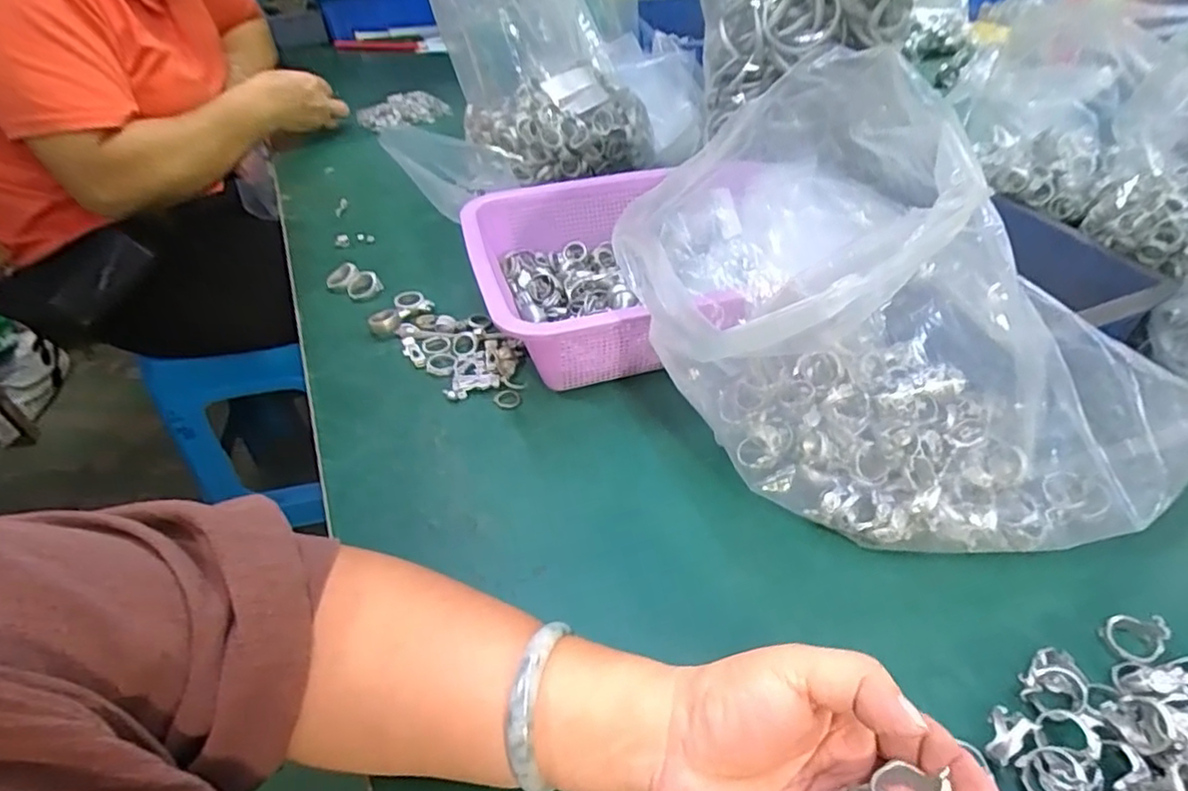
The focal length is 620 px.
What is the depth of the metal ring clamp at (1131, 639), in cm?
33.0
